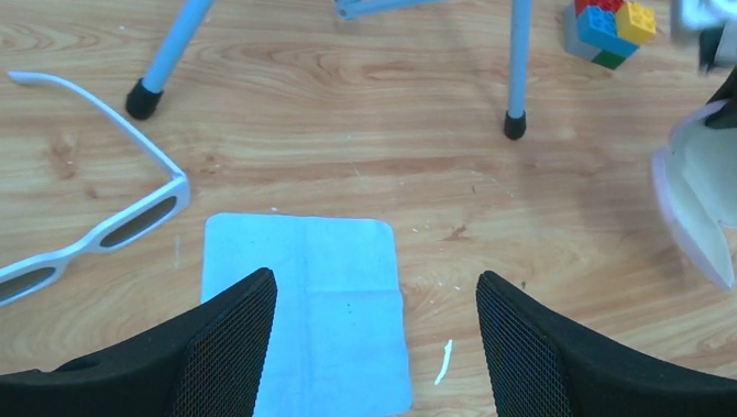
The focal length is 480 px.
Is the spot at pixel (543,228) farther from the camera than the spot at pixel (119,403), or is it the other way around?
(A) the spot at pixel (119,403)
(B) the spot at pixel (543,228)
(B)
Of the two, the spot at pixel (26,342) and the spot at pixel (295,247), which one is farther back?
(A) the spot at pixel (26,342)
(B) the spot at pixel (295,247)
(B)
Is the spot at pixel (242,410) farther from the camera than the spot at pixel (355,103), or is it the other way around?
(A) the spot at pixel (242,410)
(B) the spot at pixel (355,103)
(B)
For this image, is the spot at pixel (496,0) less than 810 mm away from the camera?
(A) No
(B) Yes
(B)
